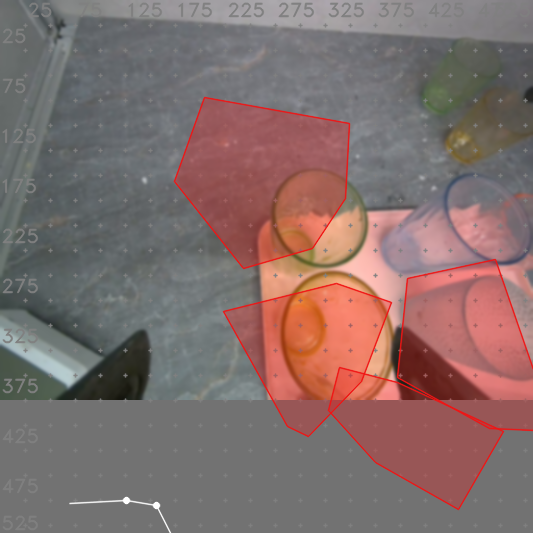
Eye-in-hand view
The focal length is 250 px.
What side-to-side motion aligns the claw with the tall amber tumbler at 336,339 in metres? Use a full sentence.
Centering the tool tip on the tall amber tumbler at 336,339 calls for a sideways translation of 0.071 m right.
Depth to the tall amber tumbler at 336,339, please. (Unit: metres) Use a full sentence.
Seen from the camera, the tall amber tumbler at 336,339 lies at a depth of 0.269 m.
